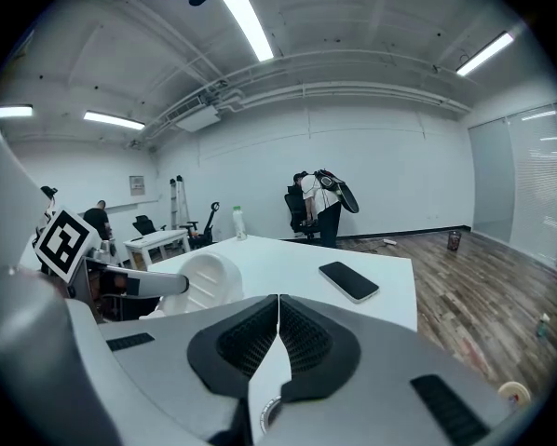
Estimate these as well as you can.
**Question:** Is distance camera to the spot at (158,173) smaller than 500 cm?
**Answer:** yes

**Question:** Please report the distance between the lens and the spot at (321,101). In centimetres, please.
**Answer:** 214.6 cm

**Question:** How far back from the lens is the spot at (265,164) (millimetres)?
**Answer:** 2612 mm

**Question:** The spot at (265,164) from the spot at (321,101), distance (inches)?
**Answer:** 66.4 in

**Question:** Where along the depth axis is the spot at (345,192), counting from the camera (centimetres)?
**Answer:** 166.4 cm

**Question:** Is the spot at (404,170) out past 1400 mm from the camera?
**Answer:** yes

